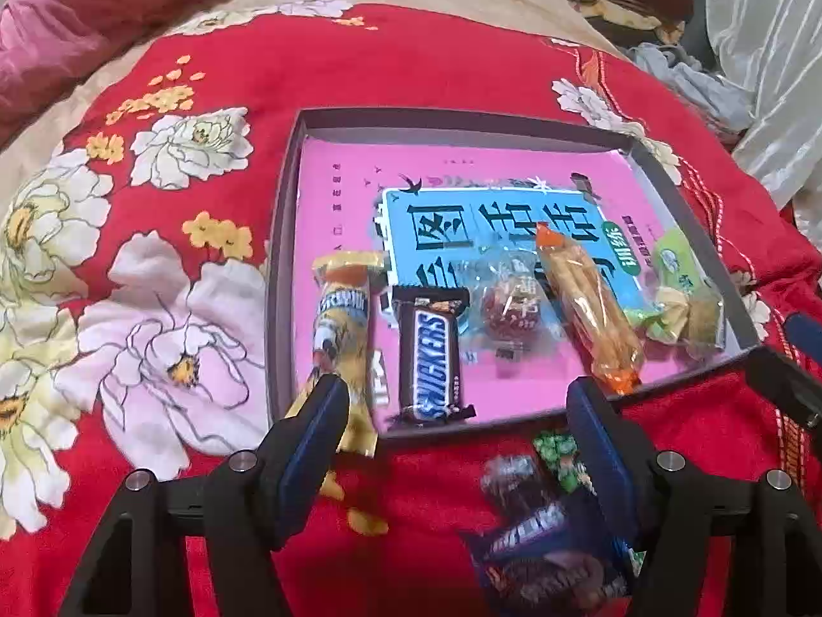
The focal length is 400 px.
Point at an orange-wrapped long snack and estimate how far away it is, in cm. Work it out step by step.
Pixel: (591, 308)
Opposite edges: (564, 317), (613, 294)
Size in the image = sqrt((613 - 564)^2 + (317 - 294)^2) = 54 px
Real size: about 2.9 cm
Depth = focal length * real size / size in the image = 400 * 2.9 / 54 = 21.5 cm
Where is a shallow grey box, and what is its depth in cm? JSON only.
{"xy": [280, 250], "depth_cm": 19.4}
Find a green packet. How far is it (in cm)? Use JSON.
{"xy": [683, 284], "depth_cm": 24.0}
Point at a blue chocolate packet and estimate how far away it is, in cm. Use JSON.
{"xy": [553, 557], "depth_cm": 12.3}
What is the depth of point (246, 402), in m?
0.16
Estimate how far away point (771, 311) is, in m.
0.28
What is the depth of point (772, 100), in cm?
105.5
